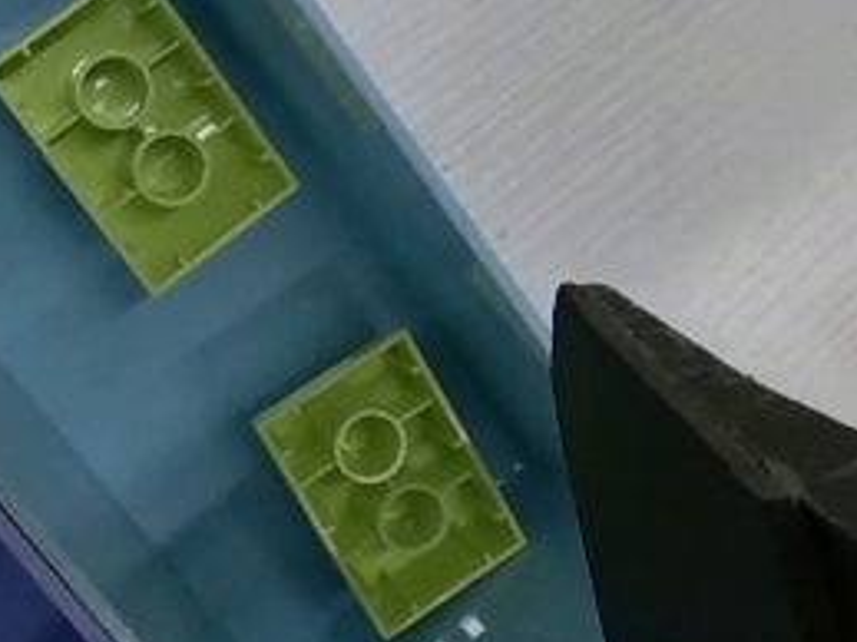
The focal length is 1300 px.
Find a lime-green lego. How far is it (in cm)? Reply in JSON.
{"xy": [110, 87], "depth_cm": 21.6}
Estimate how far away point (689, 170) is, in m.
0.263
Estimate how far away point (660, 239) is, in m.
0.263
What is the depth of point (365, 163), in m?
0.208
